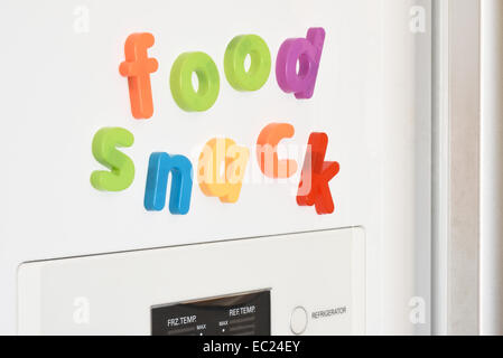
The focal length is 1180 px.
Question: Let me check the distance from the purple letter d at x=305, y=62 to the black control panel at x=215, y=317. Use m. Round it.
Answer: 0.15 meters

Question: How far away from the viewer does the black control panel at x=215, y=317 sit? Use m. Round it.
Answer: 0.64 meters

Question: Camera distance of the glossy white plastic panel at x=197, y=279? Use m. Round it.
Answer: 0.63 meters

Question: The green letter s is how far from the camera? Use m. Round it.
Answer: 0.59 meters

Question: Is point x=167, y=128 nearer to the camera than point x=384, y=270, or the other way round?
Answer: Point x=167, y=128

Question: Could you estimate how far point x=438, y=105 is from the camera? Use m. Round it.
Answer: 0.71 meters

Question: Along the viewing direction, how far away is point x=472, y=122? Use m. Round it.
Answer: 0.70 meters

